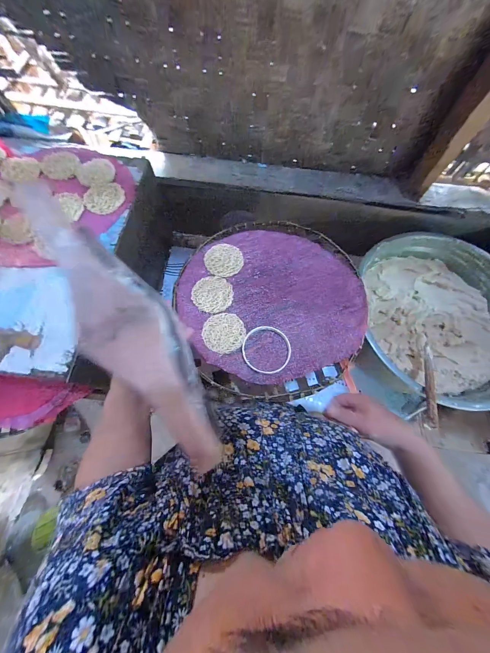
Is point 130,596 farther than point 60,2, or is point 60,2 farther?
point 60,2

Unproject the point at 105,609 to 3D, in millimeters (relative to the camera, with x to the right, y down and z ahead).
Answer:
(-92, 187, 159)

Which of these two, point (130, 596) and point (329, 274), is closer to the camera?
point (130, 596)

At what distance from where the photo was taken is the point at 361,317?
0.47m

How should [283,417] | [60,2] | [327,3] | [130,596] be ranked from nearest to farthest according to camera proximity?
[130,596] → [283,417] → [327,3] → [60,2]

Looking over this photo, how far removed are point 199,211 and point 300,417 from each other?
64.9cm

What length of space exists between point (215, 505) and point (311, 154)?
89.4 centimetres

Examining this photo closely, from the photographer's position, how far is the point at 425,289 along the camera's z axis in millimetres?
637

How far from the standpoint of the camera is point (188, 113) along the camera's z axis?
0.67 metres

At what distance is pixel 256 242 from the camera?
1.778ft

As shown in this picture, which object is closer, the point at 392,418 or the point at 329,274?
the point at 392,418

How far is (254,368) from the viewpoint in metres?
0.43

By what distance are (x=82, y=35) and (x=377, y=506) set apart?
1040 mm

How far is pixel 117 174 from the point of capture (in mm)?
540

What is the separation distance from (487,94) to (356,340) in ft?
1.87

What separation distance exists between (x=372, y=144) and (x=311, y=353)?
2.177 ft

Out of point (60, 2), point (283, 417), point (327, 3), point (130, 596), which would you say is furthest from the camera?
point (60, 2)

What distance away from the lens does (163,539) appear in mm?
184

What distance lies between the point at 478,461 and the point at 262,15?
1893 millimetres

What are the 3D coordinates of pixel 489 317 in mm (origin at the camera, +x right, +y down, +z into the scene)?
(610, -23, 603)

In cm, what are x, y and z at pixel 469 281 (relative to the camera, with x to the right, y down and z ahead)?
(58.4, -11.7, 62.9)

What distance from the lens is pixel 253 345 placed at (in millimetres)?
449

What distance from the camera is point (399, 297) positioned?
0.62 m
